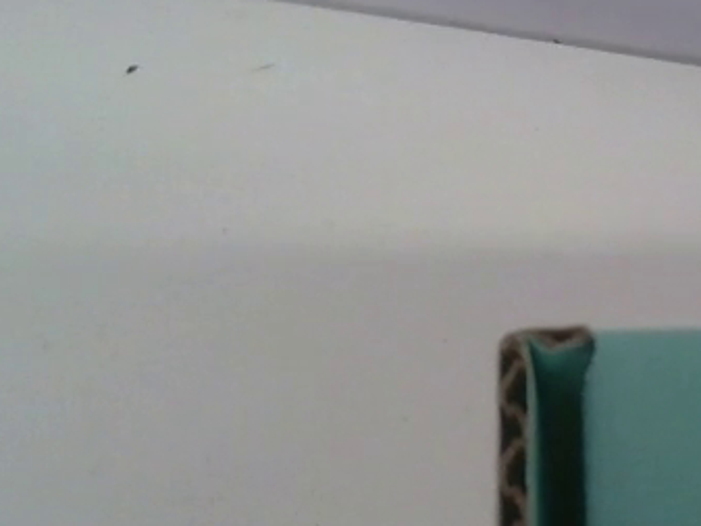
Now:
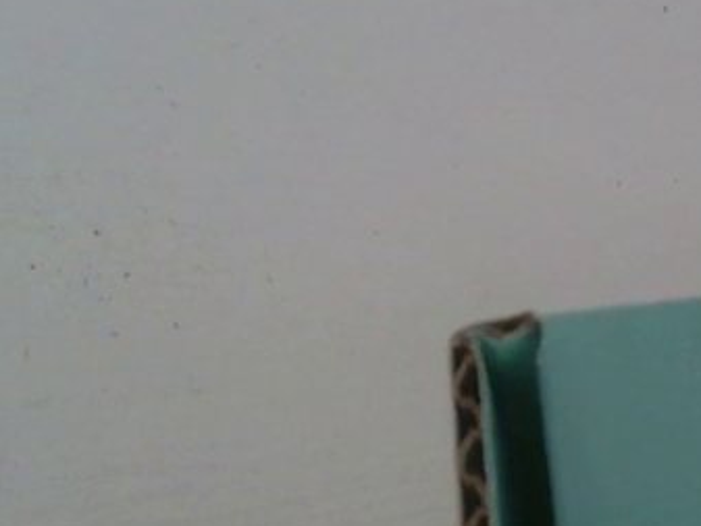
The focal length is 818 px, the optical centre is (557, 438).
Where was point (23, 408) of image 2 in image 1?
out of view
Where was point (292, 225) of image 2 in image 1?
out of view
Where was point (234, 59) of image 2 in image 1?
[286, 521]
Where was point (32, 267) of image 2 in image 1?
out of view
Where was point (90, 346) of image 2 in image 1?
out of view
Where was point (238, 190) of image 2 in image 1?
out of view
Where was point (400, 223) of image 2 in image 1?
out of view
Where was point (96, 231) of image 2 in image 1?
out of view
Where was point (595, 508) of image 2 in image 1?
moved
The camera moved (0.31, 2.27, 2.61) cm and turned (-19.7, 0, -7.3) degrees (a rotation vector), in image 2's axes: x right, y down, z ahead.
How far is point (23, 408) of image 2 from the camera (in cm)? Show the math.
Match in image 1: out of view, so can't triangulate
Depth by eye ≈ 14.3 cm
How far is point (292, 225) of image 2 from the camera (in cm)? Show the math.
Match in image 1: out of view, so can't triangulate
Depth by eye ≈ 17.1 cm
